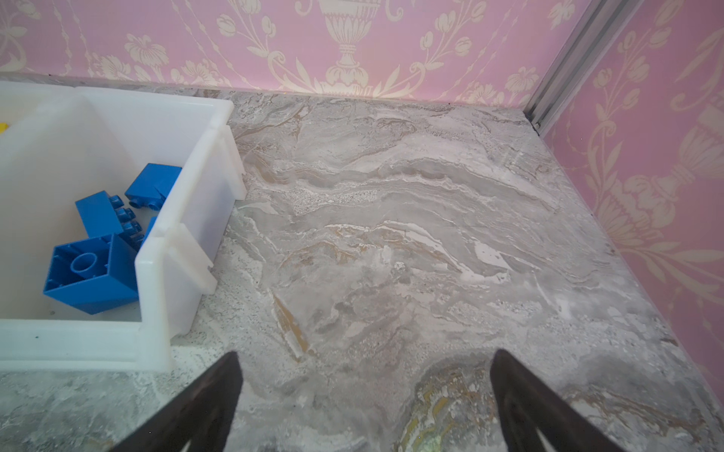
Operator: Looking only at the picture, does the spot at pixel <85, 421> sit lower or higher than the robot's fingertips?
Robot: Lower.
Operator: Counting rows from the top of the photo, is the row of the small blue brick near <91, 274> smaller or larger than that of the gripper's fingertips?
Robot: Smaller.
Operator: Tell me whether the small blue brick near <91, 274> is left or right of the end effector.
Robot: Left.
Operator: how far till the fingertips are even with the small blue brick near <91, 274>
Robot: About 7.0 cm.
